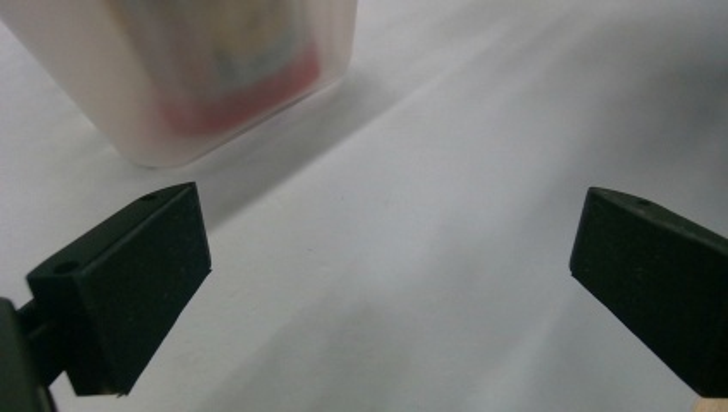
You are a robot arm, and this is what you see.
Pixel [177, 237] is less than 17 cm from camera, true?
Yes
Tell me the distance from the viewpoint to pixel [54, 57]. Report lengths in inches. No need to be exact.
About 5 in
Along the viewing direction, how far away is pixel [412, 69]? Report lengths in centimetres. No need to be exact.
About 22 cm
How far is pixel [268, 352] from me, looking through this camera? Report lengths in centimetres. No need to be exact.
About 13 cm
